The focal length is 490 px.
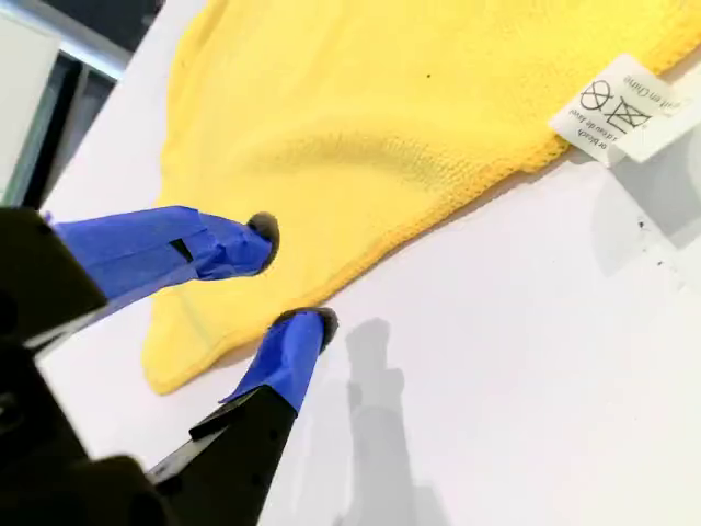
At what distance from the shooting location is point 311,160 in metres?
0.22

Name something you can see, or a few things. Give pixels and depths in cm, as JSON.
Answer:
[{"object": "tag", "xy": [622, 106], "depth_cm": 11.5}]

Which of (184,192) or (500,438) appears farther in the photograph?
(184,192)

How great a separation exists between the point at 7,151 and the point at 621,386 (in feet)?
7.99

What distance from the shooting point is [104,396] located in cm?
33.0

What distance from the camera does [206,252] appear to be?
0.347 ft

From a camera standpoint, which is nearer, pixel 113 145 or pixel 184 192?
pixel 184 192

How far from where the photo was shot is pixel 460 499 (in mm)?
125

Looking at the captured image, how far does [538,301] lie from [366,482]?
7.4cm

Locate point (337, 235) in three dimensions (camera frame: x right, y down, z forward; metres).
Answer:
(-0.006, -0.011, 0.190)

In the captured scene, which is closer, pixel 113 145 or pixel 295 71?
pixel 295 71

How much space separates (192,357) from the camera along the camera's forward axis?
0.25m

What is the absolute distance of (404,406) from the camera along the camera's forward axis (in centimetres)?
14.6

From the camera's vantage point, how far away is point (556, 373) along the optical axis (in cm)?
11.6

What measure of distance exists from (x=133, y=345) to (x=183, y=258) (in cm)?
25.2

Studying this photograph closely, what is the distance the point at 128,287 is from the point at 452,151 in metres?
0.10

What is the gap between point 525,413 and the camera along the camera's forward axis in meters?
0.12

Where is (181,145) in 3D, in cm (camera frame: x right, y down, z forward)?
(-13.1, -8.9, 37.5)
